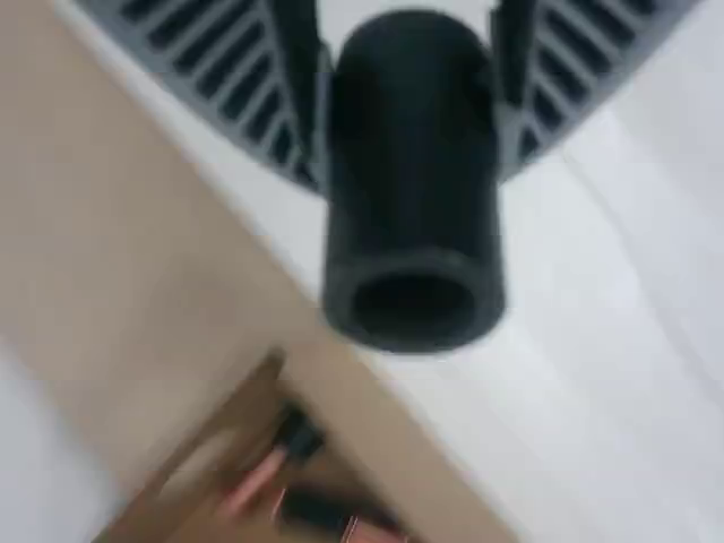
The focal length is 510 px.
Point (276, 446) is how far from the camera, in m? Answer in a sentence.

The estimated depth of point (276, 446) from the camera is 0.327 m.

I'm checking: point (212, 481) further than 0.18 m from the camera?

yes

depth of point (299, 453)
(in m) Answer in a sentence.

Seen from the camera, point (299, 453) lies at a depth of 0.326 m.

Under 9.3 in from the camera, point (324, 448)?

no

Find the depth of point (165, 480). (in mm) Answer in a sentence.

Point (165, 480) appears at a camera distance of 306 mm.

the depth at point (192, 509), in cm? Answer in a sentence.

Point (192, 509) appears at a camera distance of 30.8 cm.

